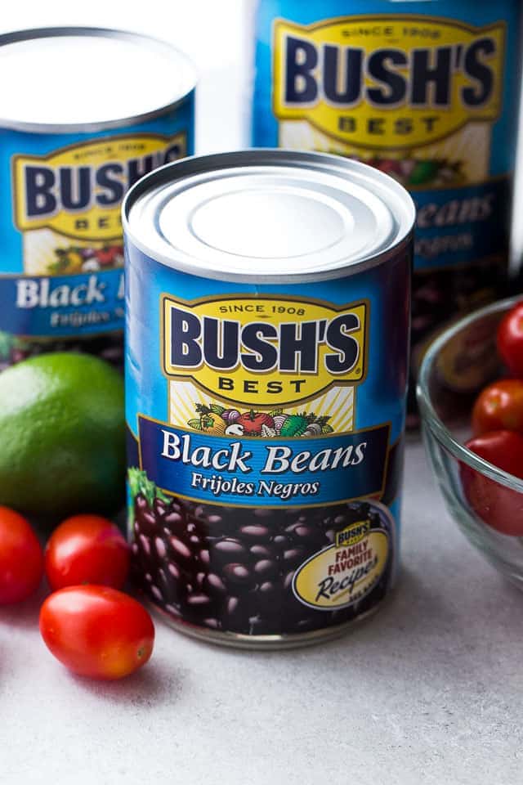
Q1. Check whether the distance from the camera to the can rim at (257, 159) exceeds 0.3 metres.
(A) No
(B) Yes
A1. (B)

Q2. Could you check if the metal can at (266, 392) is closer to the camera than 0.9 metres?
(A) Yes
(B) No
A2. (A)

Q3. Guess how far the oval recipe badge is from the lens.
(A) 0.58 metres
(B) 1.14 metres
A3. (A)

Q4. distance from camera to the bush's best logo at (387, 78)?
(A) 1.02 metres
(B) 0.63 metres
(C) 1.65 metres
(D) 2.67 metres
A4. (B)

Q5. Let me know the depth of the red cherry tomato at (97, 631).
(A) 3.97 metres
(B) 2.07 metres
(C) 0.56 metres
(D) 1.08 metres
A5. (C)

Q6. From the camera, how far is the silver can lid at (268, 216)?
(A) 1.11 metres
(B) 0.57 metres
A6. (B)

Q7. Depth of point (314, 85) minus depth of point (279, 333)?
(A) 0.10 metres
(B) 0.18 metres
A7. (A)

